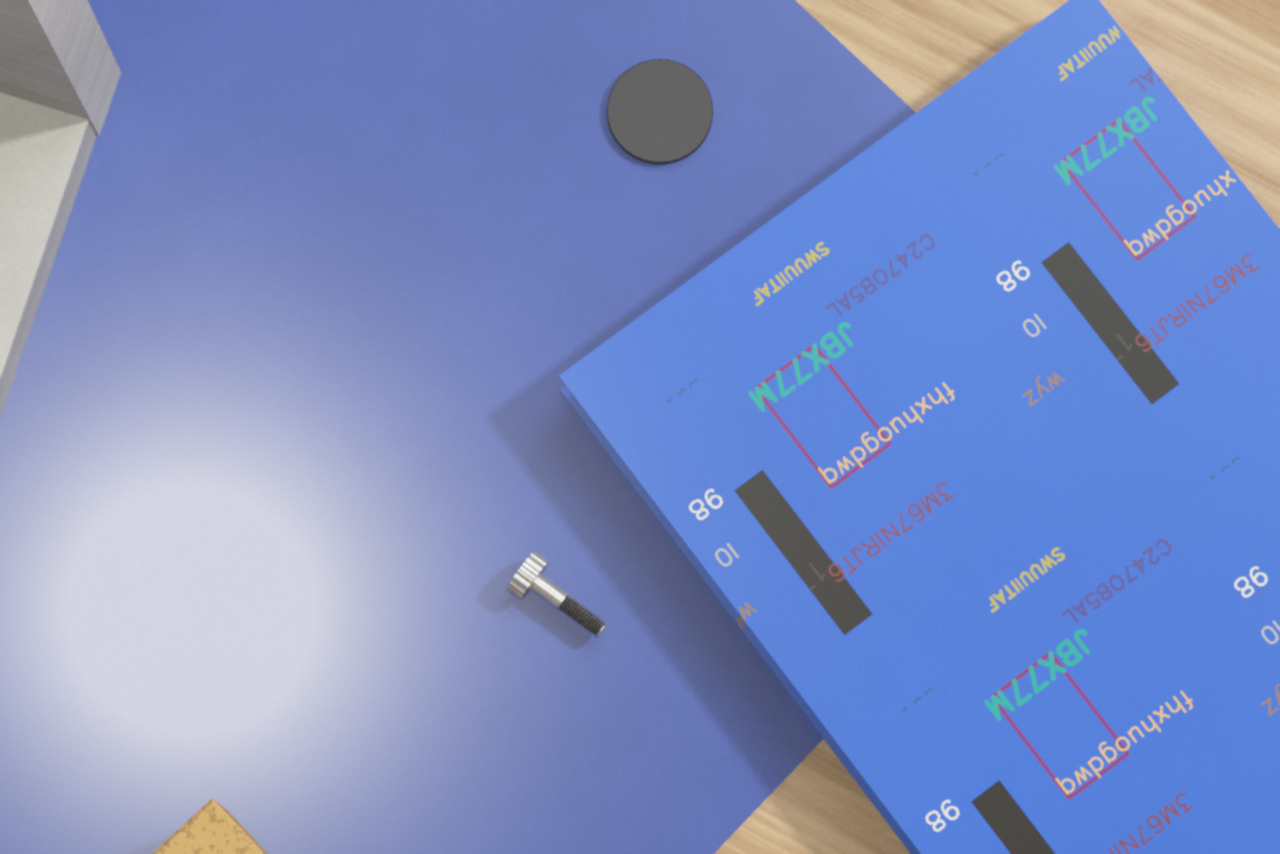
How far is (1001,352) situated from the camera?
829 millimetres

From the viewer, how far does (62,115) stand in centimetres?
84.0

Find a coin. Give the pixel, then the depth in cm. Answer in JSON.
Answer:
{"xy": [659, 111], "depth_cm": 85.3}

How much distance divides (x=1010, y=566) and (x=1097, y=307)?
0.176 ft

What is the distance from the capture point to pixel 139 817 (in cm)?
83.2

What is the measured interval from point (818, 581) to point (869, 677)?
0.069 ft

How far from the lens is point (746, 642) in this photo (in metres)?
0.838

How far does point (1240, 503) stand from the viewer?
0.825m

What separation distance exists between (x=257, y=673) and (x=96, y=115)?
115 mm

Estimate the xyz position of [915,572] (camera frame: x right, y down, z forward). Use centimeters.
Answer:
(5.3, 2.8, 82.2)

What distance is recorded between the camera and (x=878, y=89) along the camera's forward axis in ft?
2.808

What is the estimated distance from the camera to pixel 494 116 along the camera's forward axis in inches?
33.64

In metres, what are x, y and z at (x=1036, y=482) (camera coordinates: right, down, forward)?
(0.077, 0.011, 0.825)

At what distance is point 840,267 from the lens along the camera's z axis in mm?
832

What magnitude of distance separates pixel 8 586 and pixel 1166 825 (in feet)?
0.755
